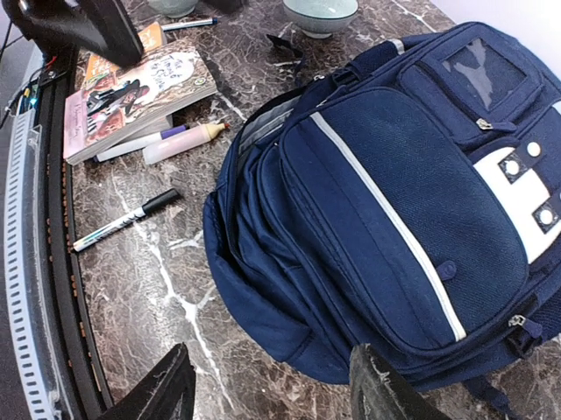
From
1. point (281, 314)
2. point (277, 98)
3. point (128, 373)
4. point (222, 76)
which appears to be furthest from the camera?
point (222, 76)

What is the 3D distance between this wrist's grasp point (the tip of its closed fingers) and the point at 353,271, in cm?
12.1

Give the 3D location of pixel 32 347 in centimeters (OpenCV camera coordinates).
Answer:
(-27.0, 15.5, 23.8)

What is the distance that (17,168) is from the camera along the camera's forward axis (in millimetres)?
326

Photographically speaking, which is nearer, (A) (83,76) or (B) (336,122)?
(B) (336,122)

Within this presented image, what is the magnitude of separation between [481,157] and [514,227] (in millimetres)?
74

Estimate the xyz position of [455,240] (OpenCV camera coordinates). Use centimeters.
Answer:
(14.5, 2.4, 20.8)

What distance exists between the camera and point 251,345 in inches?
9.94

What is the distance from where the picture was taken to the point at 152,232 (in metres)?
0.293

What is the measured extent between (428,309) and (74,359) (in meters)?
0.332

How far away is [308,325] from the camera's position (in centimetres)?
20.2

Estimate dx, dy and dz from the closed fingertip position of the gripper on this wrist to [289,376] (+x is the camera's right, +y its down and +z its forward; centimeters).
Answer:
(1.5, 9.8, 14.8)

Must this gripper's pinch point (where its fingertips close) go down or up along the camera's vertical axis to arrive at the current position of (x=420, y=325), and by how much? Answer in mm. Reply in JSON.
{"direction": "down", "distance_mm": 30}

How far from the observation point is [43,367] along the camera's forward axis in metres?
0.231

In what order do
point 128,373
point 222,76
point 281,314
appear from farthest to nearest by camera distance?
point 222,76 > point 128,373 > point 281,314

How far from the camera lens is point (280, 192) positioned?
0.244m

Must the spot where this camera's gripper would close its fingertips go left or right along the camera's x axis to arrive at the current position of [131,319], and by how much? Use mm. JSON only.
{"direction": "left", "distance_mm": 138}

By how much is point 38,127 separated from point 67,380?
0.358 metres

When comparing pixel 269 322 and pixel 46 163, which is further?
pixel 46 163

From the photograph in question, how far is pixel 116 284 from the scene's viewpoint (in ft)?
0.894

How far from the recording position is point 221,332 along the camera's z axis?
0.257 meters

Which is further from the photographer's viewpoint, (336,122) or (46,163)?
(46,163)

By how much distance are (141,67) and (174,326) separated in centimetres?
32.1

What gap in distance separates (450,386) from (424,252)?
0.161 meters

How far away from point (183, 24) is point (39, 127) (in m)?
0.284

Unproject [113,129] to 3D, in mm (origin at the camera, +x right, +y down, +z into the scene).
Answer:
(-177, -90, 296)

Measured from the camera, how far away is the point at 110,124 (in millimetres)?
300
